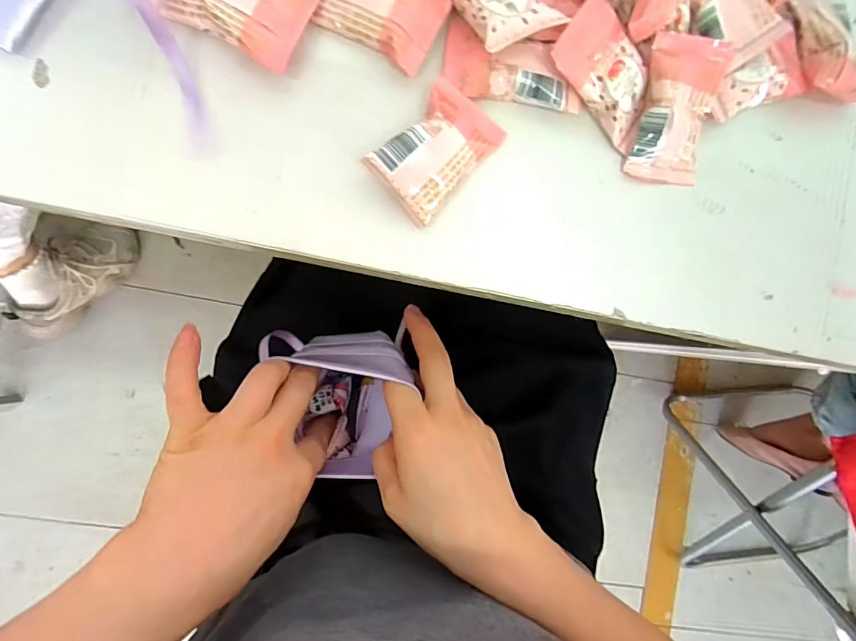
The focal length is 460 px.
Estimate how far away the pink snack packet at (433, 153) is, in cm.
22.2
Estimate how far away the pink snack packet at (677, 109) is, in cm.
23.7
